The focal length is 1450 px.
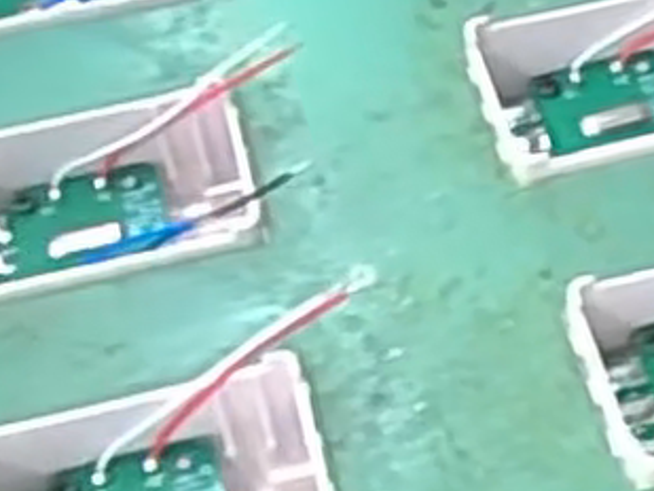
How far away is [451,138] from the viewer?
5.52 inches

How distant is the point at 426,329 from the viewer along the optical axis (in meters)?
0.129

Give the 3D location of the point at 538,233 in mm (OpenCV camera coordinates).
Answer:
(20, -1, 134)

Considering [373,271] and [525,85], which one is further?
[525,85]

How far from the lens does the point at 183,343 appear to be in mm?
129

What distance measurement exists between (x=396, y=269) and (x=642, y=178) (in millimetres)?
25

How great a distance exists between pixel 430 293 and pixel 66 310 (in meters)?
0.033

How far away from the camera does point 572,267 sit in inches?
5.18

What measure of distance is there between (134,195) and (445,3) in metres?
0.037

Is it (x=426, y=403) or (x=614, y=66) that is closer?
(x=426, y=403)

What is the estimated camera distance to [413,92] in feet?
0.471

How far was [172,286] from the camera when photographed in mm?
133

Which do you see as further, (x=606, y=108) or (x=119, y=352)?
(x=606, y=108)

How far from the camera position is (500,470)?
121mm

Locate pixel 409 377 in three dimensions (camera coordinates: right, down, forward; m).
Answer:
(0.007, 0.011, 0.126)

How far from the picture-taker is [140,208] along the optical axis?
0.482 ft

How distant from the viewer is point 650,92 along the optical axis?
0.496 feet

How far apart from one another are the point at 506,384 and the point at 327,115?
0.111 feet

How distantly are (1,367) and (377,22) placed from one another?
51mm

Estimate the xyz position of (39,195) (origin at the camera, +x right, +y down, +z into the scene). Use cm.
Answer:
(-2.9, -0.5, 14.9)
